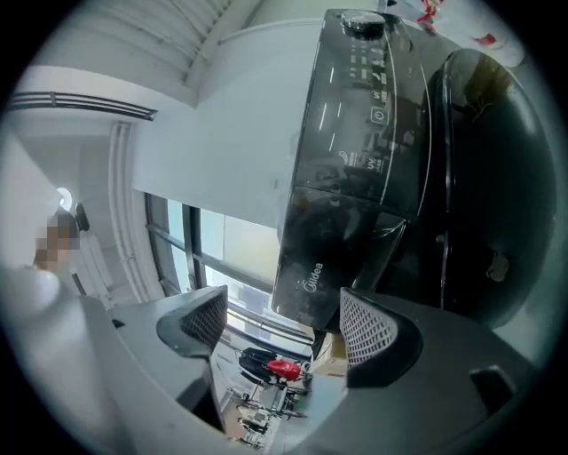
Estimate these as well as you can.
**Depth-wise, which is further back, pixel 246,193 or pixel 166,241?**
pixel 166,241

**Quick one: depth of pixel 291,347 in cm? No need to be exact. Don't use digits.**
one hundred ninety-six centimetres

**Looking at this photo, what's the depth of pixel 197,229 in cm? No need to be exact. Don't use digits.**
one hundred ninety-one centimetres

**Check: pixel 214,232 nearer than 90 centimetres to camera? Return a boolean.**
false

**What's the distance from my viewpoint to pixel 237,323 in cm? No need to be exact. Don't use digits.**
two hundred nineteen centimetres

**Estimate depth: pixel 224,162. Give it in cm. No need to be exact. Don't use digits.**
one hundred fifteen centimetres

